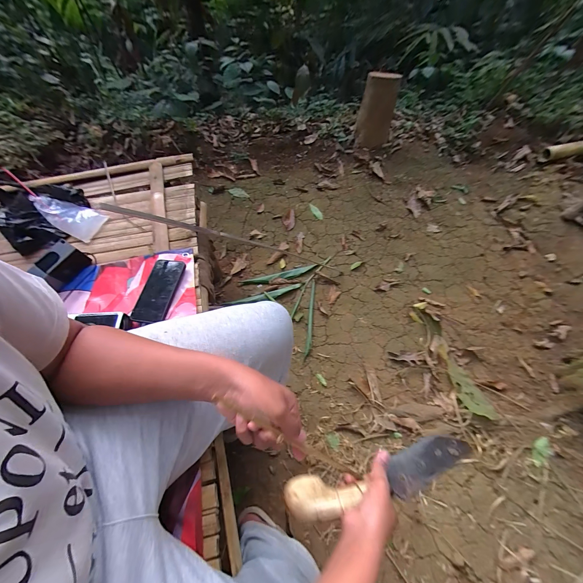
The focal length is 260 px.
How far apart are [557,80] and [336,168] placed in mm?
1674

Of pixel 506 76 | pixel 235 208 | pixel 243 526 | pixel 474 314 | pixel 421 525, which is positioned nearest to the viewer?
pixel 243 526

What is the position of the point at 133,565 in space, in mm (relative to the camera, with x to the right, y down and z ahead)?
(-176, 305, 294)

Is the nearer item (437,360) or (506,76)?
(437,360)

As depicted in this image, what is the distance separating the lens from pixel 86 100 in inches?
78.27

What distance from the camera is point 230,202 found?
1.377 meters

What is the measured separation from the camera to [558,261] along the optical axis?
1.214 meters

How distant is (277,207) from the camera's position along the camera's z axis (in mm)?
1347

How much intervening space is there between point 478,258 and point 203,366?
133.8 centimetres

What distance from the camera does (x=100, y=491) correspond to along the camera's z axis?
12.22 inches

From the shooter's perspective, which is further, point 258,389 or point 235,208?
point 235,208

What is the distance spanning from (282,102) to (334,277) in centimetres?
137.1

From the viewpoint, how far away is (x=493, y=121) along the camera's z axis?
160.5 centimetres

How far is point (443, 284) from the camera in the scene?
45.54 inches

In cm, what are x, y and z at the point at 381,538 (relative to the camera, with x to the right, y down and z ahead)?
(12.0, 32.8, 35.1)

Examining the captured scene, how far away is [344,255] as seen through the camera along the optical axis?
121.5 cm

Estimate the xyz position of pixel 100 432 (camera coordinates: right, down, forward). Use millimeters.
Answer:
(-243, 180, 337)

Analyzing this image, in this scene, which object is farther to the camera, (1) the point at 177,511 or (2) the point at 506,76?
(2) the point at 506,76

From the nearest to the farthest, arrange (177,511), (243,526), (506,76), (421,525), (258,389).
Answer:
(258,389) < (177,511) < (243,526) < (421,525) < (506,76)

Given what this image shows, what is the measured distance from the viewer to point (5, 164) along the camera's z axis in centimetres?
141.4

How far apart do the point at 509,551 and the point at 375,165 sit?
1.586 meters

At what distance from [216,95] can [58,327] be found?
2173 millimetres

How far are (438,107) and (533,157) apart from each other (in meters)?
0.689
